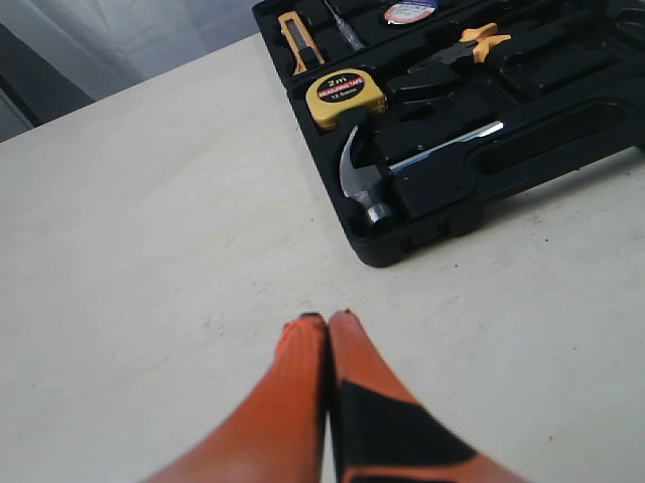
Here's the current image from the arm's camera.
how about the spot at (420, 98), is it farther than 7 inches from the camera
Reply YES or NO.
YES
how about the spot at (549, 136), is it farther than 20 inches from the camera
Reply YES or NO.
NO
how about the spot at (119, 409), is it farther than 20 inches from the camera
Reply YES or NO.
NO
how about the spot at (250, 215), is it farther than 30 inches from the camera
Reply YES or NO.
NO
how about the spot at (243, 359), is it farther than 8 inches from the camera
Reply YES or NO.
YES
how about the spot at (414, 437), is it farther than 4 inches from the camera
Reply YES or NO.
NO
